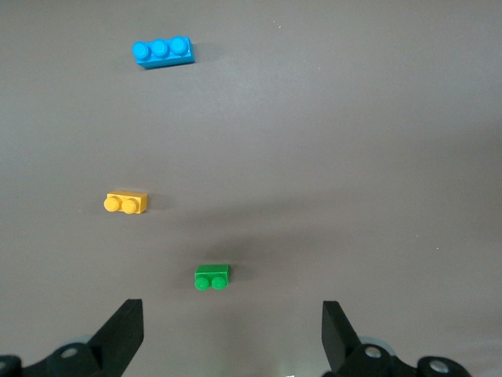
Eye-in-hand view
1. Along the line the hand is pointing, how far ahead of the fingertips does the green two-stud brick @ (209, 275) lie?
About 41.2 cm
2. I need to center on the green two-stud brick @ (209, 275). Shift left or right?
Left
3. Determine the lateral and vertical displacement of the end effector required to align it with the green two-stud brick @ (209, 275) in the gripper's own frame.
7.5 cm left, 13.5 cm down
